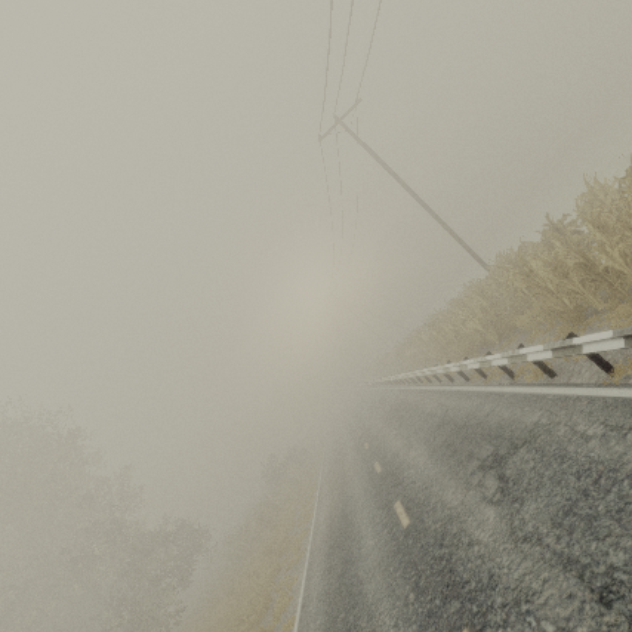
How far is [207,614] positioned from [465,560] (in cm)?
2284

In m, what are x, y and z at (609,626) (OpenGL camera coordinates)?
(2.33, -2.46, -3.53)

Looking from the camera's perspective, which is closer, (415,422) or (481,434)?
(481,434)

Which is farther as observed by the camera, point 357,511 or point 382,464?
point 382,464

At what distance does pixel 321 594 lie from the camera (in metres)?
10.9

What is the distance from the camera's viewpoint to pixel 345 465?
22640 millimetres

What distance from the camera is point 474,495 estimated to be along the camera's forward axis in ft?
24.7

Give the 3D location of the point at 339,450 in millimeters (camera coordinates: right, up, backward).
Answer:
(1678, -8553, -29880)

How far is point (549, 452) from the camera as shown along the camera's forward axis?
6.50 m

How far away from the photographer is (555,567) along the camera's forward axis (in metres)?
4.56

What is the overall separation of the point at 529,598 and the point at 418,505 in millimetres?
5002

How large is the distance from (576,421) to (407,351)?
25.0 m

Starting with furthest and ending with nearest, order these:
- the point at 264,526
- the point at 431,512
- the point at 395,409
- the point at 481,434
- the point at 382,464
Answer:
the point at 264,526 > the point at 395,409 > the point at 382,464 > the point at 481,434 > the point at 431,512

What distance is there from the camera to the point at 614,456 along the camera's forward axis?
5.13 m

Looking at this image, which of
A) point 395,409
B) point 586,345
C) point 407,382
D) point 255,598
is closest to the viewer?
point 586,345

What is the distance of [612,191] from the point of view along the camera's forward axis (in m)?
12.0

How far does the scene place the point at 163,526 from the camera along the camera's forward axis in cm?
3358

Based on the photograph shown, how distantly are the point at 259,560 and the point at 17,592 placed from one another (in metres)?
13.7

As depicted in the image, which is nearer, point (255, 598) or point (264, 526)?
point (255, 598)

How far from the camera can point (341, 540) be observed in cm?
1281
